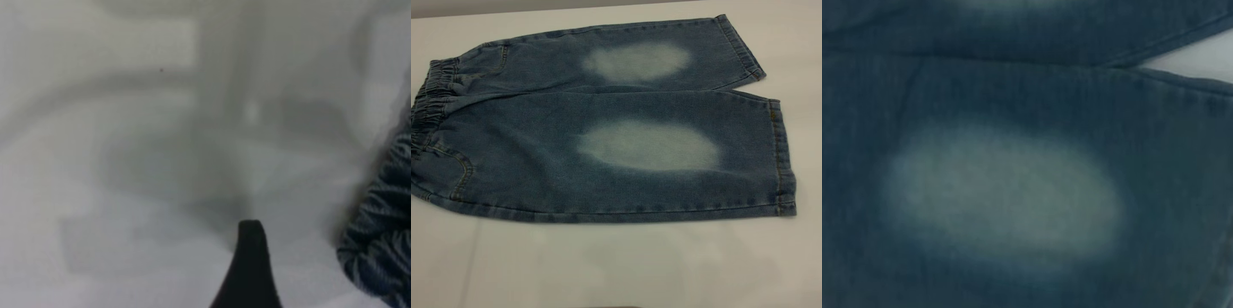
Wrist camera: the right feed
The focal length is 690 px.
depth from camera for the pants located at (1006,146) 0.495 metres
depth from camera for the point at (1172,29) 0.489 metres
depth from camera for the point at (840,228) 0.514 metres
depth from camera for the point at (991,125) 0.502 metres
depth from camera for the point at (1134,148) 0.458 metres
depth from camera for the point at (912,234) 0.495 metres
